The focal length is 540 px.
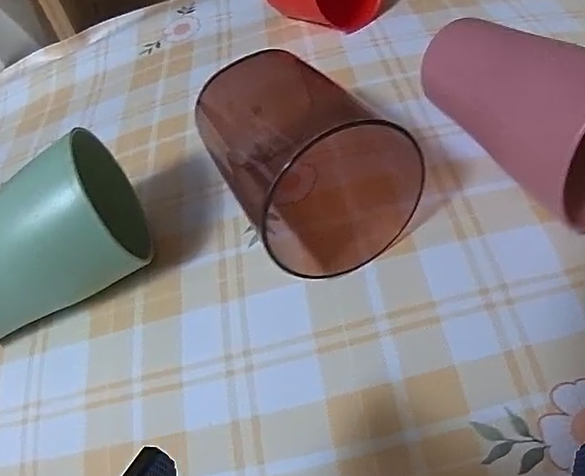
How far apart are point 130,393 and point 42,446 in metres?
0.051

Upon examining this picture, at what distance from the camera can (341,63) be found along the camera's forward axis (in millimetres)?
335

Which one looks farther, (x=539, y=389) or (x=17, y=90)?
(x=17, y=90)

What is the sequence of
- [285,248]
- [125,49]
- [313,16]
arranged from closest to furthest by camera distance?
[285,248] → [313,16] → [125,49]

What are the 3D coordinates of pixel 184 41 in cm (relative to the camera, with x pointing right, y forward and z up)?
(-8.9, 41.2, 15.7)

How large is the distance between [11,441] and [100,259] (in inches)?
3.83

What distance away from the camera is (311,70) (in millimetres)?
228

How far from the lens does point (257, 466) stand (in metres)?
0.184

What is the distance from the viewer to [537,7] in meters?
0.343

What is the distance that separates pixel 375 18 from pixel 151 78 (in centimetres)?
16.7

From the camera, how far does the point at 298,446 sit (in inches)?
7.30

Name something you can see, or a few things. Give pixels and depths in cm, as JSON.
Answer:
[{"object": "checked tablecloth", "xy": [380, 342], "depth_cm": 20.4}]

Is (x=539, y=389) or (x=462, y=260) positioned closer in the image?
(x=539, y=389)

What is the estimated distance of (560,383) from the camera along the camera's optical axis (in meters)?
0.174

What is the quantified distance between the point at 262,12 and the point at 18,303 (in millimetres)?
295

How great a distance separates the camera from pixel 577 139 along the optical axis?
170mm

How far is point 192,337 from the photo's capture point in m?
0.228

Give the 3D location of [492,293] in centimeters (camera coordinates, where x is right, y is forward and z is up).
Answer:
(7.9, 20.5, -2.1)
